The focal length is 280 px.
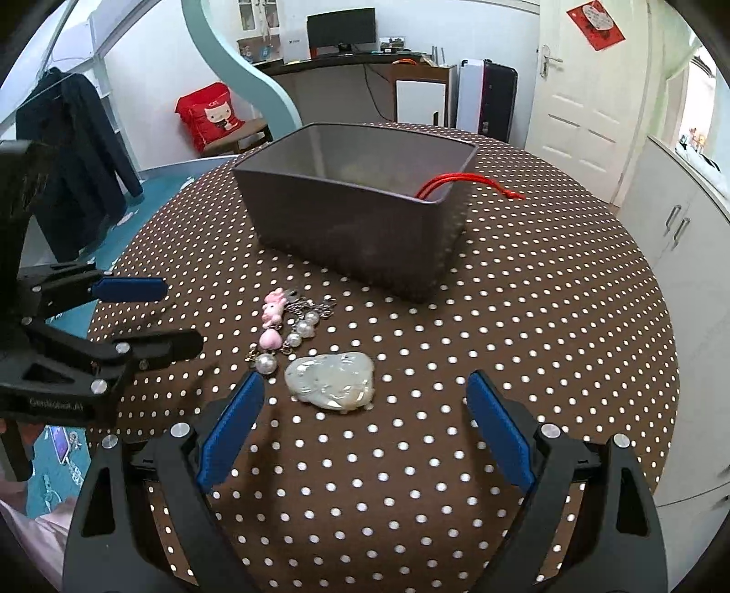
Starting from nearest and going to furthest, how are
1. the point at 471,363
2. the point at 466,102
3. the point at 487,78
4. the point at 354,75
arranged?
1. the point at 471,363
2. the point at 487,78
3. the point at 466,102
4. the point at 354,75

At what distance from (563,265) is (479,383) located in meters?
0.144

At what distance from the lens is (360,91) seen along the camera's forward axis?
178.0 centimetres

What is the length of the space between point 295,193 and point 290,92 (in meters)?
2.518

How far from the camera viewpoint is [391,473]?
0.108 metres

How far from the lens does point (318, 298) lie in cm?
17.5

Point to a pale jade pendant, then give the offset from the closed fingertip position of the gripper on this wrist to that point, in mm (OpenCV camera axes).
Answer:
(331, 381), offset (-17, 3, 0)

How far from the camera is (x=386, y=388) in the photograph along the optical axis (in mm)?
135

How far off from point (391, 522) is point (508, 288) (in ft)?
0.500

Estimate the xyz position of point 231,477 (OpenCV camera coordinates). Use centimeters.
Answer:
(-6.6, 8.8, 10.7)

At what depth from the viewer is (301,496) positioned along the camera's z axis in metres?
0.103

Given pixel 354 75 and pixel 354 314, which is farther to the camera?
pixel 354 75

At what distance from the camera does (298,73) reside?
5.797 ft

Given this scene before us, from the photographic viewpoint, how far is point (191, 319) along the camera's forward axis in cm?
17.0

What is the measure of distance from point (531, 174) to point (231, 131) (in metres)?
1.840

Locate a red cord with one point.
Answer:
(461, 177)

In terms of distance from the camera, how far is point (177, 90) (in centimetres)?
109.6

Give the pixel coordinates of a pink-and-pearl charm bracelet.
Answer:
(287, 324)

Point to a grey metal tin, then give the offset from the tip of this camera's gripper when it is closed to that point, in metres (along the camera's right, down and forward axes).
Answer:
(346,228), offset (-0.011, -0.074, 0.021)

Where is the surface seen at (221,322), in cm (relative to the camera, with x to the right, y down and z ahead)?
(-9.4, 1.6, 16.8)

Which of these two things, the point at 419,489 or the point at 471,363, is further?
the point at 471,363
